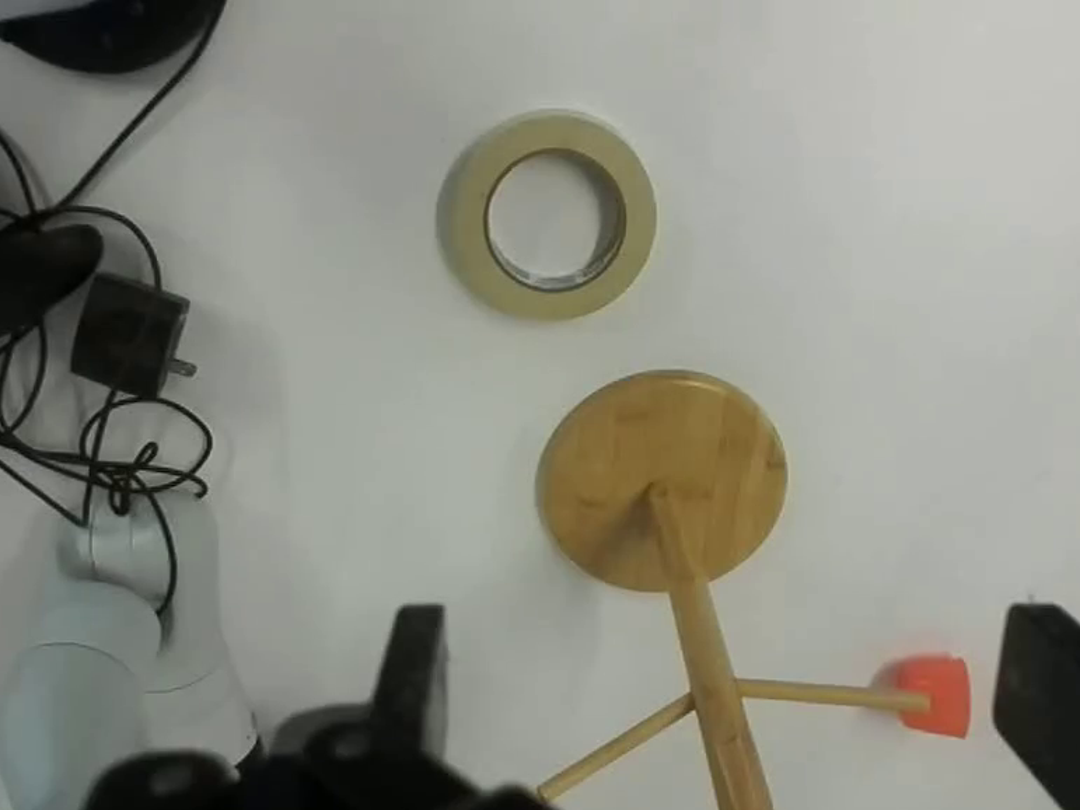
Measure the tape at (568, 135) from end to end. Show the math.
Physical span ≈ 12.3 cm
Edges: (459, 277), (638, 158)
Span in pixels = √((638 - 459)² + (277 - 158)²) = 215 px
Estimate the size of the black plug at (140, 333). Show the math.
Physical span ≈ 6.3 cm
Edges: (121, 391), (155, 289)
Span in pixels = √((155 - 121)² + (391 - 289)²) = 108 px
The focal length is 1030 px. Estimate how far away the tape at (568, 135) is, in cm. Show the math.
Depth = focal length × physical span / span in pixels = 1030 × 12.3 / 215 = 58.9 cm
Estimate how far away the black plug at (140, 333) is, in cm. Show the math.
Depth = focal length × physical span / span in pixels = 1030 × 6.3 / 108 = 60.1 cm
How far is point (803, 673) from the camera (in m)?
0.762
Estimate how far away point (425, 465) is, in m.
0.688
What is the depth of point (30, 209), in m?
0.600
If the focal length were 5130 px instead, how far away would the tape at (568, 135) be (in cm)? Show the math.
Depth = focal length × physical span / span in pixels = 5130 × 12.3 / 215 = 293.5 cm
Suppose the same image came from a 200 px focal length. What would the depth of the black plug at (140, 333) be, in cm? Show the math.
Depth = focal length × physical span / span in pixels = 200 × 6.3 / 108 = 11.7 cm
